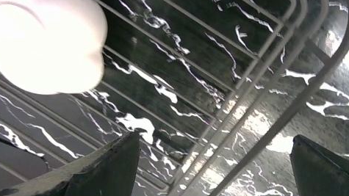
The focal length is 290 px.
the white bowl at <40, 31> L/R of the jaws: Left.
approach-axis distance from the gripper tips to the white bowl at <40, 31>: 8 cm.
